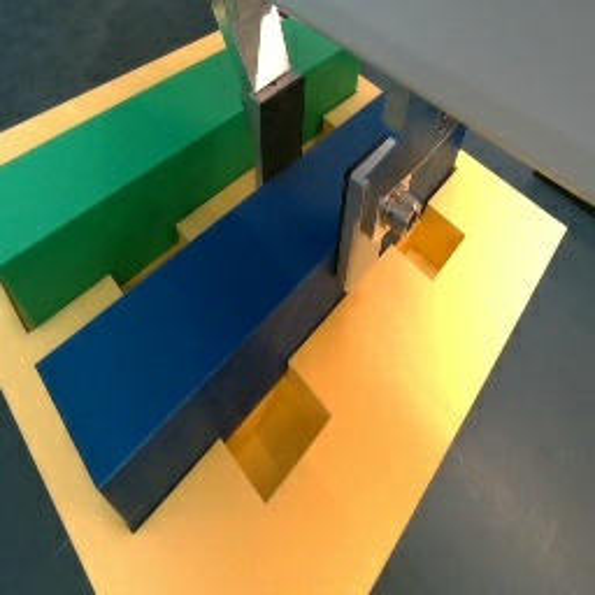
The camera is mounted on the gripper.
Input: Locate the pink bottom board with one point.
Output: I don't see the pink bottom board anywhere in the frame.
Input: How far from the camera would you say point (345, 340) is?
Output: 14.6 cm
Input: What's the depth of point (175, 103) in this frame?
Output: 16.2 cm
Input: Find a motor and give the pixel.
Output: I don't see the motor anywhere in the frame.
